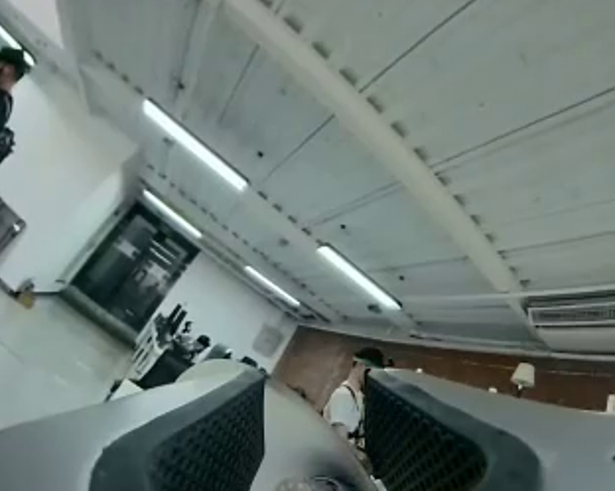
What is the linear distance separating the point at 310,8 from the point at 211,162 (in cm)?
152.4

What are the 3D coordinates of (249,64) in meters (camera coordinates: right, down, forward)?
(-0.423, -1.307, 1.901)

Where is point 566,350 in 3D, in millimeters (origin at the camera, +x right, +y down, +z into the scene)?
(2538, 1066, 2308)

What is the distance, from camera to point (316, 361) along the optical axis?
5242 millimetres

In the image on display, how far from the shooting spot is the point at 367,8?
1.245 meters

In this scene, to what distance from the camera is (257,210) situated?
3.666 m

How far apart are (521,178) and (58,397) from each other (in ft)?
13.672

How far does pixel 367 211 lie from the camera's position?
2.720 m

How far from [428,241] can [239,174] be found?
181.2cm

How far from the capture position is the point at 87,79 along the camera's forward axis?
2926mm

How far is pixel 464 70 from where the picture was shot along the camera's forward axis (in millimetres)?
1273

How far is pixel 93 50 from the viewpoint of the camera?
2574mm

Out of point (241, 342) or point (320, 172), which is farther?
point (241, 342)

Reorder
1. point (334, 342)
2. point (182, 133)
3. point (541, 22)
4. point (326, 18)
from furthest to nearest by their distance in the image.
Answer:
point (334, 342) → point (182, 133) → point (326, 18) → point (541, 22)

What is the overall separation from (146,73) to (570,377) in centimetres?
521.8

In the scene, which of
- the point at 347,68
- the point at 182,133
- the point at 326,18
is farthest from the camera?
the point at 182,133

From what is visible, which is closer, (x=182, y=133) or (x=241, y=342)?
(x=182, y=133)

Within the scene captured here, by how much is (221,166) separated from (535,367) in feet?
12.272

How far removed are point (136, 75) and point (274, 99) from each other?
181.8 centimetres

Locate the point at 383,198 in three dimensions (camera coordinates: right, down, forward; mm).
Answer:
(645, -400, 2451)

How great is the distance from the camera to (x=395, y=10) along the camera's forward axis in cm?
119.3

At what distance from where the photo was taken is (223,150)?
3.067 m
